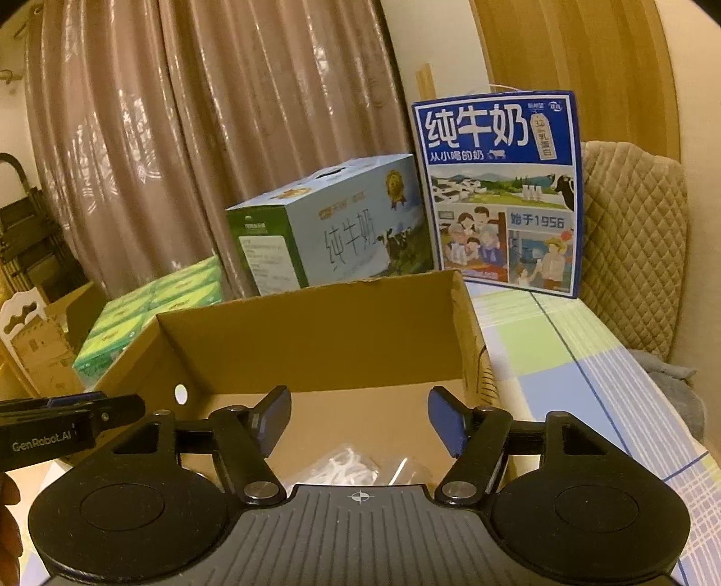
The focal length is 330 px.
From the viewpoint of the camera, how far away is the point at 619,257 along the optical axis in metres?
0.483

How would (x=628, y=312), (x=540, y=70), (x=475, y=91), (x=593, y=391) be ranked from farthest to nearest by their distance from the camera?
1. (x=628, y=312)
2. (x=475, y=91)
3. (x=540, y=70)
4. (x=593, y=391)

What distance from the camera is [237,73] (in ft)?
3.440

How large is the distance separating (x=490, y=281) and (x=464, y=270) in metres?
0.043

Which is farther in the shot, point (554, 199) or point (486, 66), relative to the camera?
point (486, 66)

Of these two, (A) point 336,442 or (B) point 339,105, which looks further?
(B) point 339,105

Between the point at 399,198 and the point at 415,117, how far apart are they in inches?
4.82

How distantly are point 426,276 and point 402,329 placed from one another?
0.059m

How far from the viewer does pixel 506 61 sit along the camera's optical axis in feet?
1.263

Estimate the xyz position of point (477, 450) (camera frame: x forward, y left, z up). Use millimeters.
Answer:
(70, -27, -32)

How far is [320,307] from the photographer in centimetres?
30.8

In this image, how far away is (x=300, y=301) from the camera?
0.306m

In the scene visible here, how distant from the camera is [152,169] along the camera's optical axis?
3.851ft

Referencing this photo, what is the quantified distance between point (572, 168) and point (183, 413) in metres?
0.556

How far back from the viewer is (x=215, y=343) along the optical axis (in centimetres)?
34.9

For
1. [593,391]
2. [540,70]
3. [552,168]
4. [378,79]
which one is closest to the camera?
[593,391]

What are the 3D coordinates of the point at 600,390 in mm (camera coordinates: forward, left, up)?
(272, -245, -80)

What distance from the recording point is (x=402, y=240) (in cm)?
49.4

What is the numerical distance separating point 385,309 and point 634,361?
29.1 centimetres

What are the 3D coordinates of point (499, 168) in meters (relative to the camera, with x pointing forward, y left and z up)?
(0.382, -0.181, 0.185)

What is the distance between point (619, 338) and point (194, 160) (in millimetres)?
1471

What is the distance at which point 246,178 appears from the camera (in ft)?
4.015

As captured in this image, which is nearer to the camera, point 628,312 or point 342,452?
point 342,452
